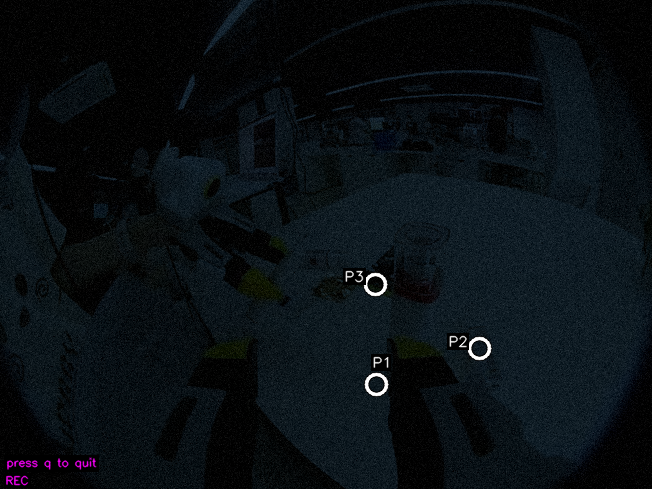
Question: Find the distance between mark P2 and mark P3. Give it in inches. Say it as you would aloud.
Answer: Eight inches

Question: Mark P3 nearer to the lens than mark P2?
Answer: No

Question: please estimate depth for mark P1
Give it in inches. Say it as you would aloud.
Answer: Eight inches

